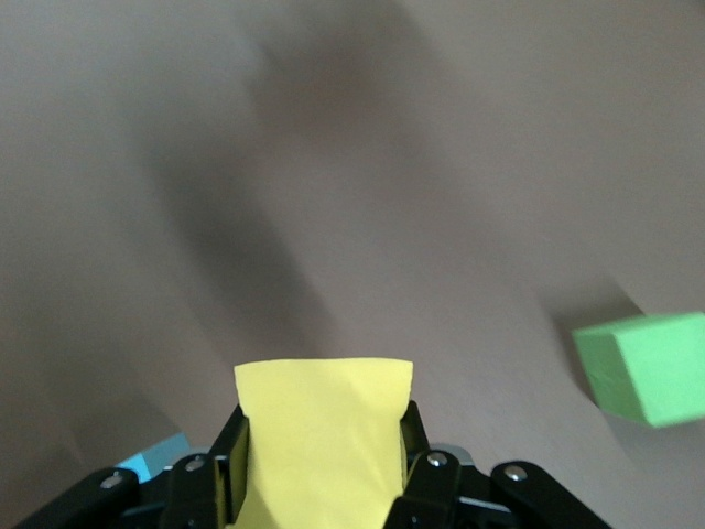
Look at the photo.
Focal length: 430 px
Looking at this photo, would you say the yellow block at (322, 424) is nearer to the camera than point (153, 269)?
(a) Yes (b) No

(a) Yes

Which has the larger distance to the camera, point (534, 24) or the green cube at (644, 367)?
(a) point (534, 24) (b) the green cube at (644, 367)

(a) point (534, 24)

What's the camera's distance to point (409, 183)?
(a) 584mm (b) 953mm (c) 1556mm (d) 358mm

(d) 358mm

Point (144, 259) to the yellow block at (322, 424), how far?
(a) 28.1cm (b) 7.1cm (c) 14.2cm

(a) 28.1cm

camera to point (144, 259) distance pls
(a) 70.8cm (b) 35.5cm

(b) 35.5cm

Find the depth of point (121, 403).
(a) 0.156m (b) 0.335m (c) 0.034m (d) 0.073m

(b) 0.335m

